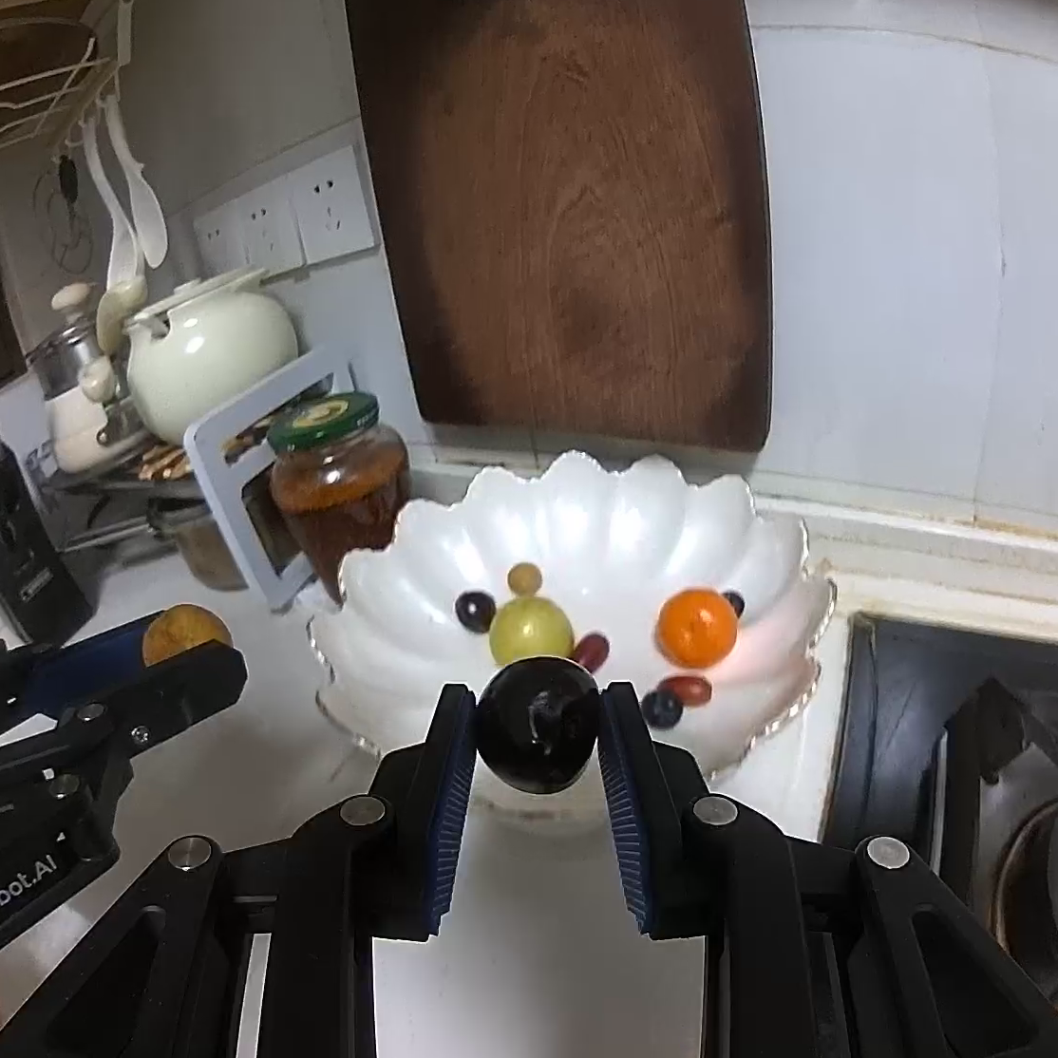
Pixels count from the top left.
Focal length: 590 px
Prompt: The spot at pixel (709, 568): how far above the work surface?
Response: It's 2.0 centimetres up.

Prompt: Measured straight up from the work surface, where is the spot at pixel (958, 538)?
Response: It's 3.8 centimetres up.

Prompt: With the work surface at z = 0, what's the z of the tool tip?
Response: The tips are 15.9 centimetres up.

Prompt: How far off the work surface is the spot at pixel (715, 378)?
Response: Its height is 14.0 centimetres.

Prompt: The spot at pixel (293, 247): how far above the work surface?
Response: Its height is 26.3 centimetres.

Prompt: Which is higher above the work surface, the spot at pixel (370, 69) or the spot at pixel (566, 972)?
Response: It's the spot at pixel (370, 69).

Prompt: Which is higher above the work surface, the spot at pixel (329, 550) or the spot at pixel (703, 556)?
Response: The spot at pixel (329, 550) is higher.

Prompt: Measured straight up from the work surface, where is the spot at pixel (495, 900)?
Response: Its height is 0.0 centimetres.

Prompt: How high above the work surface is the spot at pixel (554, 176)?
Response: Its height is 26.9 centimetres.

